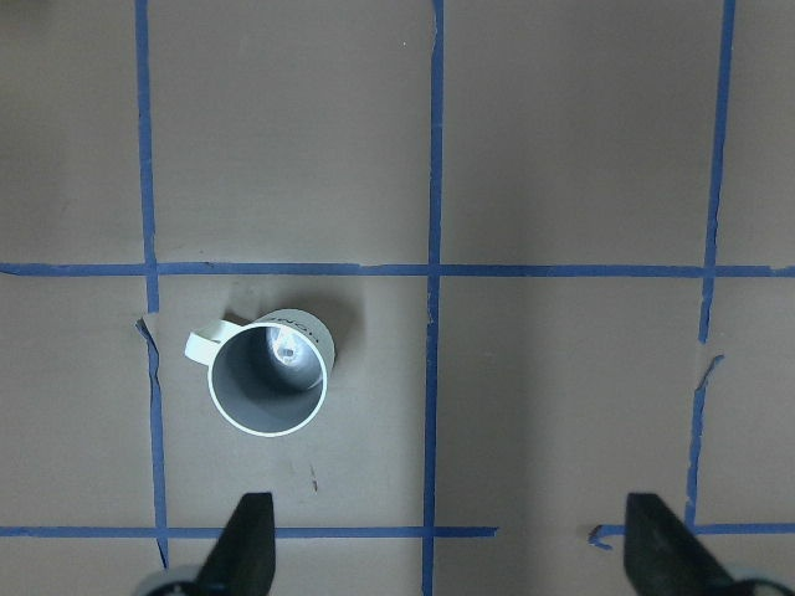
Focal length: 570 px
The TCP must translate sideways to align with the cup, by 12.8 cm to the left.
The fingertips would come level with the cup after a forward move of 34.2 cm.
